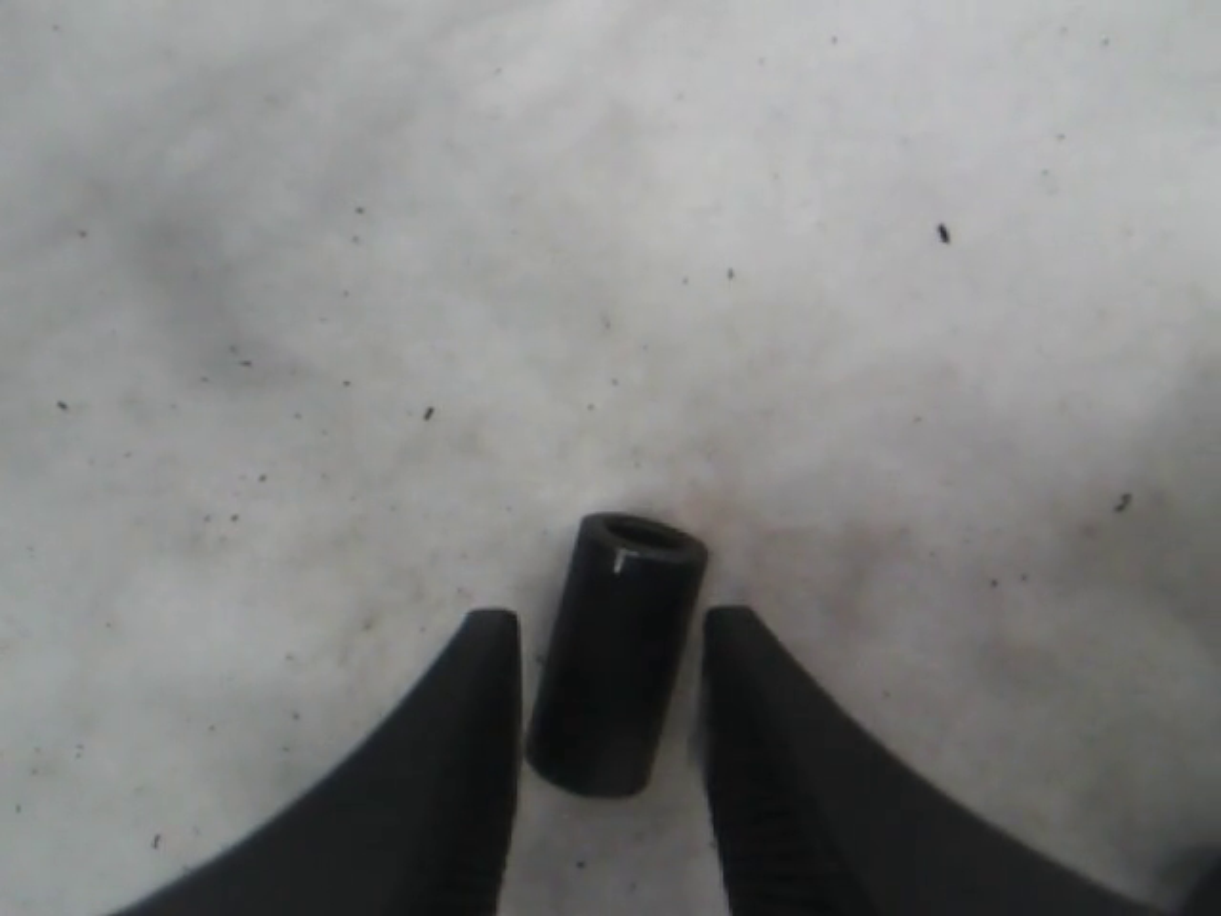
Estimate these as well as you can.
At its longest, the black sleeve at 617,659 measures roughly 4 cm.
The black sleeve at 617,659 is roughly 2 cm across.
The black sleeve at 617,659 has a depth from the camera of 12 cm.
